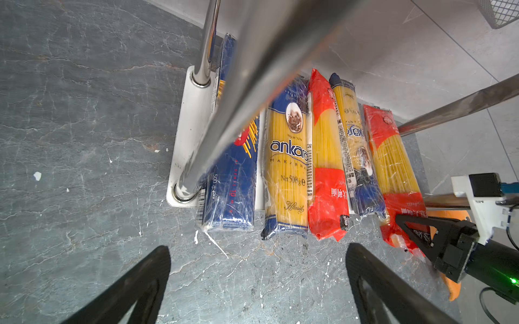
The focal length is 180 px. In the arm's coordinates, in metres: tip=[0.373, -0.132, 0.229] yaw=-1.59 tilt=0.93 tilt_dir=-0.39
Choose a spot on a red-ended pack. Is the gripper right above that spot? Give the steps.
Red-ended pack: pixel (328, 214)
Where the gripper would land: (196, 241)
Gap right in the image ≈ 0.163 m
Gap up in the image ≈ 0.033 m
Image right, in the arm's axes = (cos(yaw), sin(yaw)) = (cos(-1.59), sin(-1.59)) = (-0.019, -1.000)
Image up, in the arm's axes = (-sin(yaw), cos(yaw)) = (1.000, -0.019)
Move = gap right * image right + gap up * image up = 0.163 * (-0.019, -1.000) + 0.033 * (1.000, -0.019) = (0.030, -0.164) m
Target = tip + move = (0.373, -0.132) + (0.030, -0.164) = (0.403, -0.296) m
Distance to move = sqrt(0.030^2 + (-0.164)^2) = 0.167 m
Lined up (within 0.02 m)? 0.167 >= 0.02, so no
